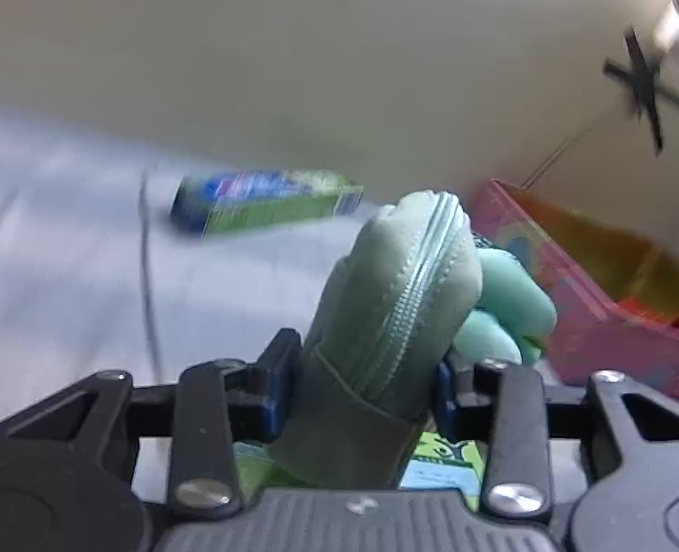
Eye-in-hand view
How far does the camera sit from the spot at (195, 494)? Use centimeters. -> ~6.5 centimeters
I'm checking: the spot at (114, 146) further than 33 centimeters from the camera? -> yes
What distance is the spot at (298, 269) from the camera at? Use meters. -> ~0.389 meters
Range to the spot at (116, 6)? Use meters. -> ~0.369 meters
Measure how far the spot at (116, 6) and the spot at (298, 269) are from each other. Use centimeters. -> ~26.8 centimeters
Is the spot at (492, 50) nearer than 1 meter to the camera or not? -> yes
